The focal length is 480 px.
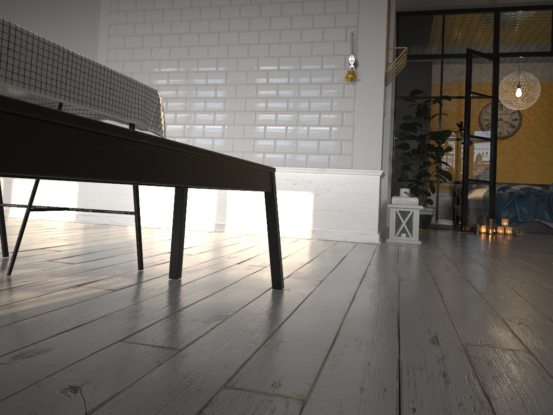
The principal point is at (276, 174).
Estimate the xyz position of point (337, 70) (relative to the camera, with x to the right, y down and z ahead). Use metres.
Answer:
(0.52, -0.88, 4.03)

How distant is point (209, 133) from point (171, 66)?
0.73 m

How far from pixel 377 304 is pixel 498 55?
576cm

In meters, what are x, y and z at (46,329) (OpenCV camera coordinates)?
(-0.56, 0.38, 1.17)

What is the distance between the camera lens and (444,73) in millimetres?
6512

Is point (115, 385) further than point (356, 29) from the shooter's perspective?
No

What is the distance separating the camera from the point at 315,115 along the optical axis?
406cm

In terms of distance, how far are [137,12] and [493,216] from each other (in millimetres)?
4954

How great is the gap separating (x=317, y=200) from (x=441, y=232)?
242 centimetres

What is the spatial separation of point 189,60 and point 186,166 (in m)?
3.53

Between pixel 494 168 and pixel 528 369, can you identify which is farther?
pixel 494 168

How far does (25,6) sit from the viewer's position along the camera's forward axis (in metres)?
4.89

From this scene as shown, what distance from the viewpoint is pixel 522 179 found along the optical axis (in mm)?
8627

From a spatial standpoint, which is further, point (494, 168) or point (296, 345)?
point (494, 168)

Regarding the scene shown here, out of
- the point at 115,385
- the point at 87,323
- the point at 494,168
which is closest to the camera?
the point at 115,385

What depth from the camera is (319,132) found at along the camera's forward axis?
4038 mm

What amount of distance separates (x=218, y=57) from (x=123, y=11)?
110cm

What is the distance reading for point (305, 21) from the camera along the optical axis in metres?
4.12

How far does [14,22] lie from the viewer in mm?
4911

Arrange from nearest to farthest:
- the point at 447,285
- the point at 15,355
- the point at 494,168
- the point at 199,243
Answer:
the point at 15,355 < the point at 447,285 < the point at 199,243 < the point at 494,168

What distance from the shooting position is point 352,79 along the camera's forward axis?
13.1ft

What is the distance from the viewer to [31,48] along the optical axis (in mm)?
1353

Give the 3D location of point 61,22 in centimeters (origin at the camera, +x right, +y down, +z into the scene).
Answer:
(-215, -151, 477)
